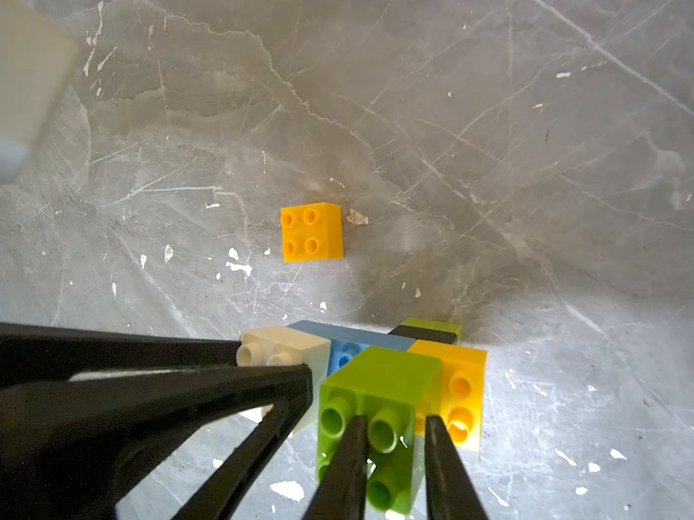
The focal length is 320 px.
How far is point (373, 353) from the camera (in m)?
0.12
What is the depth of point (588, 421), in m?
0.15
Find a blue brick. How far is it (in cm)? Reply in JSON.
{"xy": [350, 340], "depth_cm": 13.6}
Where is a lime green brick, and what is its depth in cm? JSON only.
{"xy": [417, 323], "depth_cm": 17.1}
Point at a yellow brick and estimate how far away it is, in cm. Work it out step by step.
Pixel: (312, 223)
Endpoints: (282, 234), (341, 230)
Size in pixels = sqrt((341 - 282)^2 + (234 - 230)^2) = 59 px
Real size ≈ 3.3 cm
Distance = focal length * real size / size in pixels = 320 * 3.3 / 59 = 17.9 cm
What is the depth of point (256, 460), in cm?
10.1
